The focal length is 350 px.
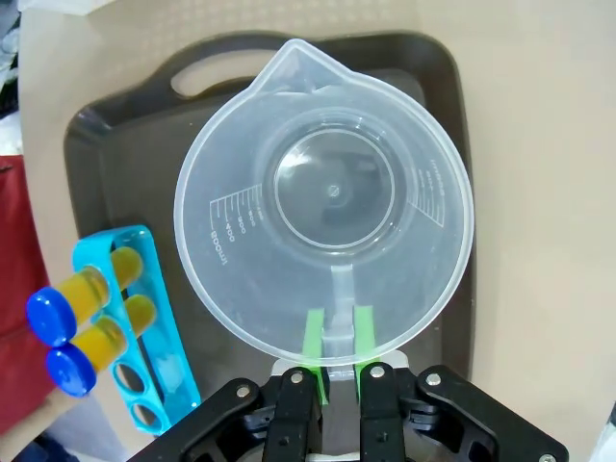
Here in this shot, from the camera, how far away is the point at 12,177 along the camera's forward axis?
0.291 m

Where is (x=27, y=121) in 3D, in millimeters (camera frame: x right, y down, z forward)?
(-276, -112, 246)

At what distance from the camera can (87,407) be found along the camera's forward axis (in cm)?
156.6

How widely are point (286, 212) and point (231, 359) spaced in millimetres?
143

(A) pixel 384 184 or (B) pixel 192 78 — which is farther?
(B) pixel 192 78

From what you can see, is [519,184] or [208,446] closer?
[208,446]

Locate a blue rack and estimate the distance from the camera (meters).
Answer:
[145, 326], 0.234 meters

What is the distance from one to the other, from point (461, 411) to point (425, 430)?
0.017 m

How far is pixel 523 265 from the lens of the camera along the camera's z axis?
0.235m

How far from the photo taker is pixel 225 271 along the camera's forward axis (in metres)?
0.124

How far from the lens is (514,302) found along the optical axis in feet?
0.797

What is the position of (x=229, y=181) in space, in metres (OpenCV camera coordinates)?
(-0.032, -0.022, 0.134)

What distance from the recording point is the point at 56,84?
235 mm

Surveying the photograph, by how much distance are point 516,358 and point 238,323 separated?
0.849ft

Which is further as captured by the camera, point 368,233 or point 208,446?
point 368,233

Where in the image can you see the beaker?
[323, 217]

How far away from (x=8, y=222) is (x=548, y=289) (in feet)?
1.789

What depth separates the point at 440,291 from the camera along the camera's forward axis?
107 mm

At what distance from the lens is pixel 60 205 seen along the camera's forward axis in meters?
0.262
